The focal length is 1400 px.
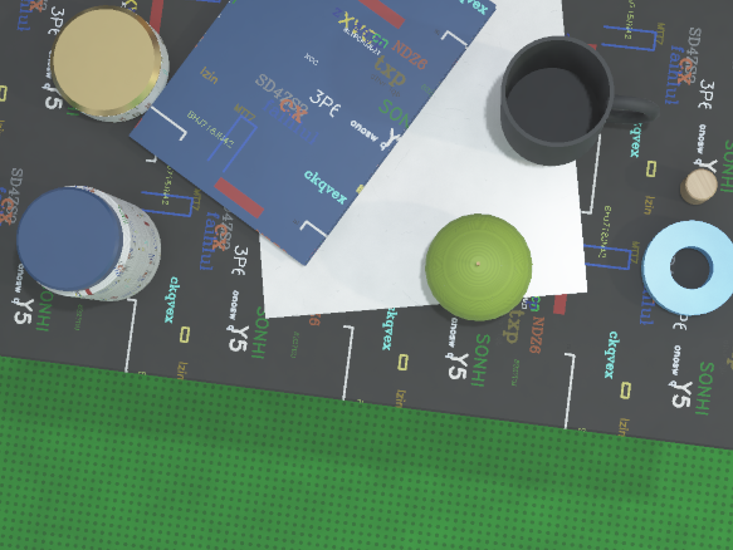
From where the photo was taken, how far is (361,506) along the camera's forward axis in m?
1.865

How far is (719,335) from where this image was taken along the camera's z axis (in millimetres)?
1036

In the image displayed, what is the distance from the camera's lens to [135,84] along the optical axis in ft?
3.449

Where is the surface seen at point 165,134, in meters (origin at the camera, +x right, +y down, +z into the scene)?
(-0.153, -0.107, 1.070)

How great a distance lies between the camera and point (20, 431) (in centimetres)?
191.2

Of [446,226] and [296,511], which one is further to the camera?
[296,511]

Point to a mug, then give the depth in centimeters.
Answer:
(562,101), 105.2 centimeters

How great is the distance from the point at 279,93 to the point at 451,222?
17.1 centimetres

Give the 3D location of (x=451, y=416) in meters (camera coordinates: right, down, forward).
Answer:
(0.114, 0.188, 1.861)

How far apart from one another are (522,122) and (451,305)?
15.8 centimetres

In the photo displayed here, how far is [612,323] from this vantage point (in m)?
1.044

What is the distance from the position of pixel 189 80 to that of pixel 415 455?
0.904 meters

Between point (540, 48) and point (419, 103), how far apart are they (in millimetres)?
116

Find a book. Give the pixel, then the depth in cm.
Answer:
(313, 72), 106.2 cm

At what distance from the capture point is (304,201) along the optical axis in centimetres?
105.7

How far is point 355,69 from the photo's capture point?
3.476 ft

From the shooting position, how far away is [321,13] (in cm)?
106.4
